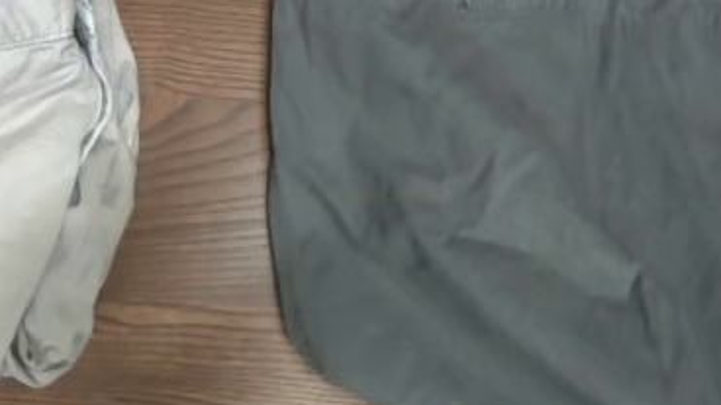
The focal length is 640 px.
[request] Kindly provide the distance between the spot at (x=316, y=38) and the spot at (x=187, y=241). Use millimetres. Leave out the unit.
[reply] 145
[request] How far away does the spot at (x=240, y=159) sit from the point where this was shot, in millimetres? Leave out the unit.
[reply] 376
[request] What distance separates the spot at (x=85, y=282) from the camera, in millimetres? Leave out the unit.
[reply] 317
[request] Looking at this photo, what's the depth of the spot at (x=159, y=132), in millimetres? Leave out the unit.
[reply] 368
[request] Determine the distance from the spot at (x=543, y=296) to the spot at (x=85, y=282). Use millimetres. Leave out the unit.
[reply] 274
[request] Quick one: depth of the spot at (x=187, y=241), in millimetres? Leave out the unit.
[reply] 366
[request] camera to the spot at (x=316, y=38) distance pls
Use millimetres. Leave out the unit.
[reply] 392
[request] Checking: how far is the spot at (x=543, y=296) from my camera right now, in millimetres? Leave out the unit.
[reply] 409
